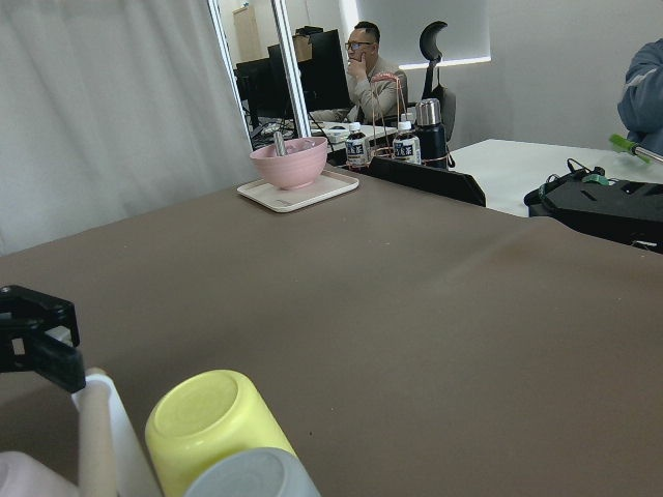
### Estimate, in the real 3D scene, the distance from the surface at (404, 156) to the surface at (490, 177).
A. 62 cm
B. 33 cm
B. 33 cm

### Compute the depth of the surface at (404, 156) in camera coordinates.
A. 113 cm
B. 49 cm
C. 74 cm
A. 113 cm

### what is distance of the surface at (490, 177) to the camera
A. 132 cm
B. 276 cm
A. 132 cm

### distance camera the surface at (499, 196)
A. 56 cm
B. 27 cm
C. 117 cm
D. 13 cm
C. 117 cm

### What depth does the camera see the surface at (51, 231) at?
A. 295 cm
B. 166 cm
B. 166 cm

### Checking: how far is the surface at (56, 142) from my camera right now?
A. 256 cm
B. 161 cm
B. 161 cm

